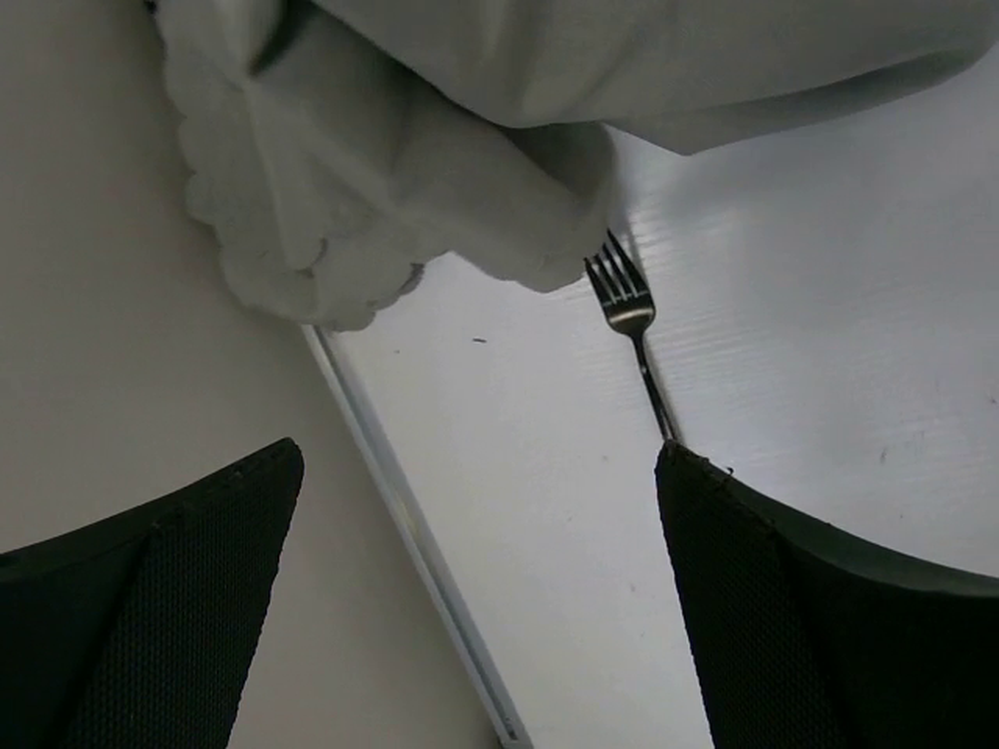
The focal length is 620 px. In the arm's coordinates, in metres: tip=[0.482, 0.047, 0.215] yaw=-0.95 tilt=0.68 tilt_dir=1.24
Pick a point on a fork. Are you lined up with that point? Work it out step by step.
Fork: at (618, 284)
Spot straight below the gripper: (650, 299)
Error right in the picture: about -0.016 m
Error up in the picture: about 0.007 m
Picture right, in the arm's axes = (cos(yaw), sin(yaw)) = (cos(-0.95), sin(-0.95)) = (0.582, -0.813)
Picture up, in the arm's axes = (-sin(yaw), cos(yaw)) = (0.813, 0.582)
Move = error right * picture right + error up * picture up = -0.016 * (0.582, -0.813) + 0.007 * (0.813, 0.582) = (-0.004, 0.017) m
Target = tip + move = (0.482, 0.047) + (-0.004, 0.017) = (0.478, 0.064) m
Distance to move = sqrt((-0.004)^2 + 0.017^2) = 0.017 m
Lined up (within 0.02 m)? 0.017 < 0.02, so yes
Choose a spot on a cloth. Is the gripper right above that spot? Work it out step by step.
Cloth: at (366, 139)
Spot straight below the gripper: (650, 299)
Error right in the picture: about -0.061 m
Error up in the picture: about 0.072 m
Picture right, in the arm's axes = (cos(yaw), sin(yaw)) = (cos(-0.95), sin(-0.95)) = (0.582, -0.813)
Picture up, in the arm's axes = (-sin(yaw), cos(yaw)) = (0.813, 0.582)
Move = error right * picture right + error up * picture up = -0.061 * (0.582, -0.813) + 0.072 * (0.813, 0.582) = (0.023, 0.091) m
Target = tip + move = (0.482, 0.047) + (0.023, 0.091) = (0.505, 0.138) m
Distance to move = sqrt(0.023^2 + 0.091^2) = 0.094 m
Lined up (within 0.02 m)? 0.094 >= 0.02, so no
